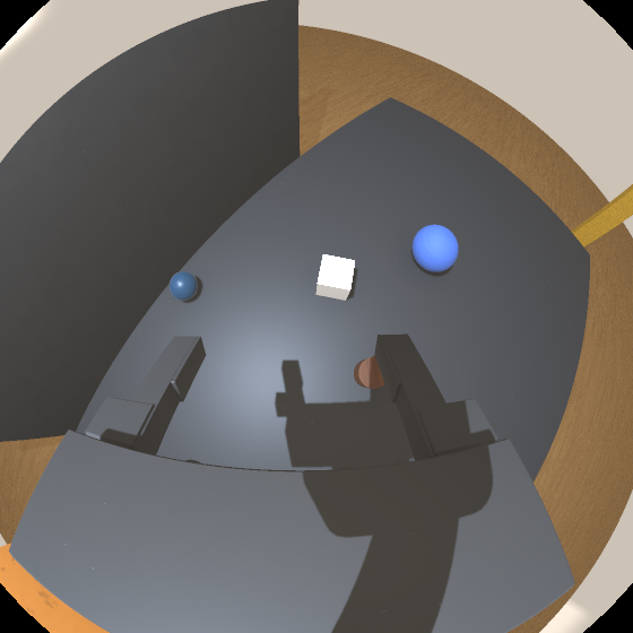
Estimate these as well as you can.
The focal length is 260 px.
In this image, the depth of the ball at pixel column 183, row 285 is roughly 29.4 centimetres.
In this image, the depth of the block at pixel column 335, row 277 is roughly 29.9 centimetres.
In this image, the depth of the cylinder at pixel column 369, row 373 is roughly 28.1 centimetres.
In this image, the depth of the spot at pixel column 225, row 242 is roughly 35.1 centimetres.
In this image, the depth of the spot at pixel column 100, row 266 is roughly 47.1 centimetres.
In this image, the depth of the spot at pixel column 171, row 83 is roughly 31.1 centimetres.
